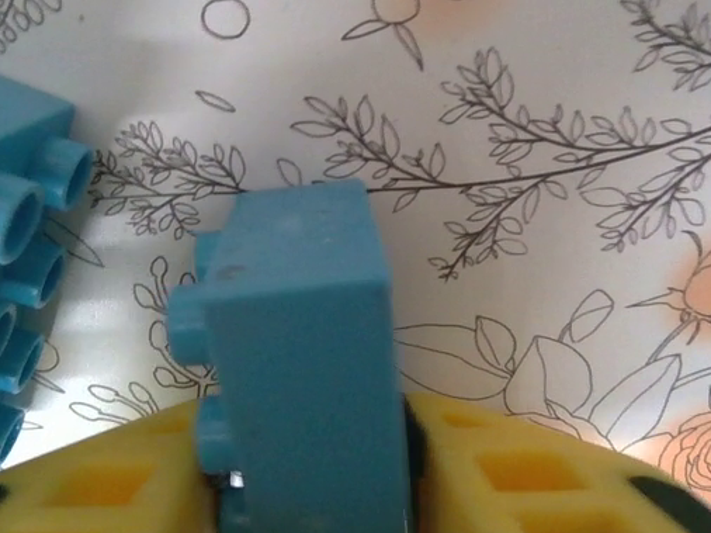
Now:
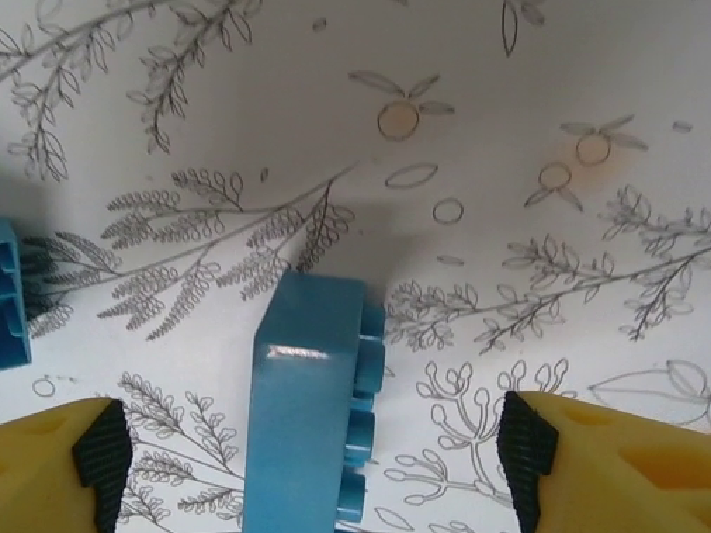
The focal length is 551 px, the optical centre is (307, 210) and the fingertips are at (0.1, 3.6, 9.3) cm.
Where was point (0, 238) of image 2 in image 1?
out of view
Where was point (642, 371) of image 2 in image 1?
[444, 325]
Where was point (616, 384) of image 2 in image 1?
[407, 336]
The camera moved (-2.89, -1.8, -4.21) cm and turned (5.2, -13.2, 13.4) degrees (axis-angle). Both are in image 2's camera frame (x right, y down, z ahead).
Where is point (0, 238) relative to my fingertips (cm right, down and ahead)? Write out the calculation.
Same point in image 1: out of view, so can't triangulate
Depth ~ 11.8 cm
Right of the camera = (x - centre x) * depth / focal length = (0 - 307) * 11.8 / 551 = -6.6 cm
Down from the camera = (y - centre y) * depth / focal length = (238 - 210) * 11.8 / 551 = 0.6 cm
Offset = (right, down, depth) - fingertips = (-6.6, 0.6, 11.8) - (0.1, 3.6, 9.3) = (-6.7, -3.0, 2.5) cm
If I closed now, would that point be between the fingertips? no
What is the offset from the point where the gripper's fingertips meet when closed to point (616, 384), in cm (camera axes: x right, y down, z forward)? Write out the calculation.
Same point in image 1: (407, 336)
Lens distortion: small, but the parallax is too slight for a reliable depth
Depth ~ 12.3 cm
Right of the camera = (x - centre x) * depth / focal length = (616 - 307) * 12.3 / 551 = 6.9 cm
Down from the camera = (y - centre y) * depth / focal length = (384 - 210) * 12.3 / 551 = 3.9 cm
Offset = (right, down, depth) - fingertips = (6.9, 3.9, 12.3) - (0.1, 3.6, 9.3) = (6.8, 0.3, 3.0) cm
If I closed now, would that point be between the fingertips? no
